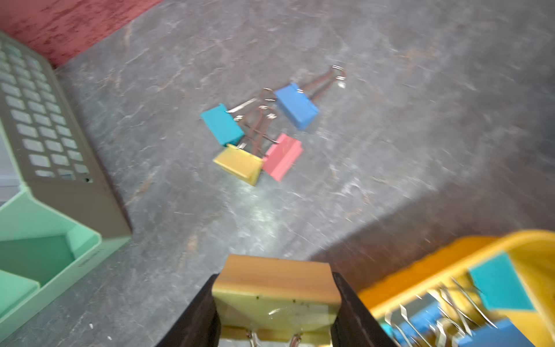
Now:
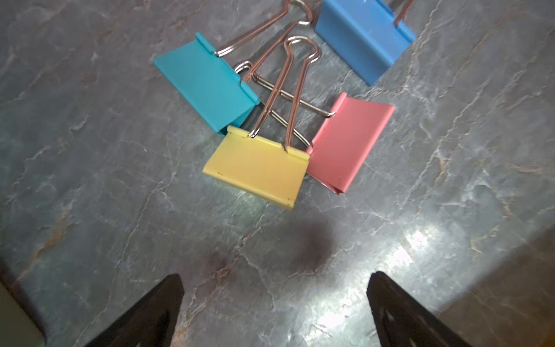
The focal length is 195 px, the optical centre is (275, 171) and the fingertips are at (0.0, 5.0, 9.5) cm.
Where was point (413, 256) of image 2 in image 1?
[313, 218]
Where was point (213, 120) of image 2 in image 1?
[221, 140]
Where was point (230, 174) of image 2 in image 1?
[225, 163]
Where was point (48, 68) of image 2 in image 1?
[155, 112]
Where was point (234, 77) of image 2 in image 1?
[234, 122]
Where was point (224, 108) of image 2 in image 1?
[227, 135]
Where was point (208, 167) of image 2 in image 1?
[216, 159]
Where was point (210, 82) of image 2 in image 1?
[222, 124]
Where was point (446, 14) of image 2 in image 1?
[342, 98]
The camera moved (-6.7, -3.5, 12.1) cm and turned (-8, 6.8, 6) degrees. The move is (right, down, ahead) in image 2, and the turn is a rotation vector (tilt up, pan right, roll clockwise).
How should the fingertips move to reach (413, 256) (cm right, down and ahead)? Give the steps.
In image 1: (313, 218)
Lens distortion: small
With the camera's turn undone = (313, 218) rotated by (8, -6.8, -6) degrees = (292, 187)
Shift in x = 292 - 413 = -121 px
Pixels from centre = 292 - 275 = 17 px
Depth = (focal length * move right - pixels from centre * move ahead) / shift = (195 * (-6.7) - 17 * 12.1) / (-121) = (-1306.5 - 205.7) / (-121) = -1512.2 / (-121) = 12.5 cm
Right of the camera: about 8.8 cm
Down from the camera: about 5.2 cm
Offset = (right, down, depth) - fingertips = (8.8, 5.2, 12.5) - (0.0, 5.0, 9.5) = (8.8, 0.2, 3.0) cm
Between the fingers? no
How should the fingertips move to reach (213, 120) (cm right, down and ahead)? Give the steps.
In image 1: (221, 140)
Lens distortion: small
With the camera's turn undone = (221, 140) rotated by (8, -6.8, -6) degrees = (188, 117)
Shift in x = 188 - 213 = -25 px
Pixels from centre = 188 - 275 = -87 px
Depth = (focal length * move right - pixels from centre * move ahead) / shift = (195 * (-6.7) - (-87) * 12.1) / (-25) = (-1306.5 - (-1052.7)) / (-25) = -253.8 / (-25) = 10.2 cm
Right of the camera: about -3.2 cm
Down from the camera: about -2.5 cm
Offset = (right, down, depth) - fingertips = (-3.2, -2.5, 10.2) - (0.0, 5.0, 9.5) = (-3.2, -7.5, 0.7) cm
Between the fingers? no
